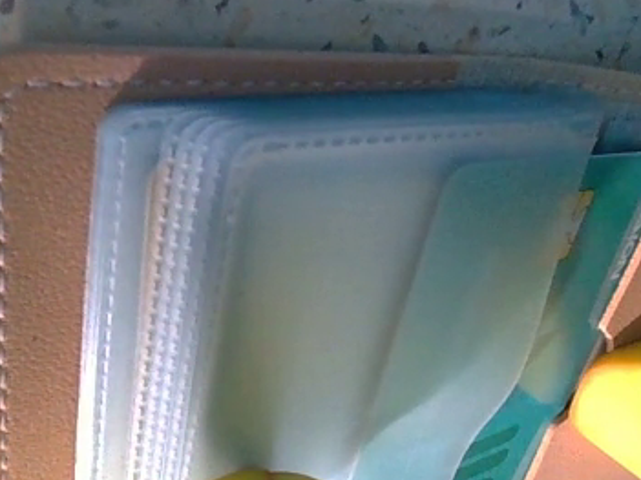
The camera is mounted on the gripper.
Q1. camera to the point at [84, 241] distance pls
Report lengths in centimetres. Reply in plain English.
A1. Estimated at 7.0 centimetres.

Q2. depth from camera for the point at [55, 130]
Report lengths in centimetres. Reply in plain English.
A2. Its depth is about 6.4 centimetres.

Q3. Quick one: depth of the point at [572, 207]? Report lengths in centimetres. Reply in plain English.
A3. Roughly 10.1 centimetres from the viewpoint.

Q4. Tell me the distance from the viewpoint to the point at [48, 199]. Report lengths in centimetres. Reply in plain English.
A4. Looks like 6.6 centimetres.

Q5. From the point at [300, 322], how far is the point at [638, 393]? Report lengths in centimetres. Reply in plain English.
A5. Straight line: 7.4 centimetres.

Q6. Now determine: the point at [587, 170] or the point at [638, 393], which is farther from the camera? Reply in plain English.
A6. The point at [638, 393] is more distant.

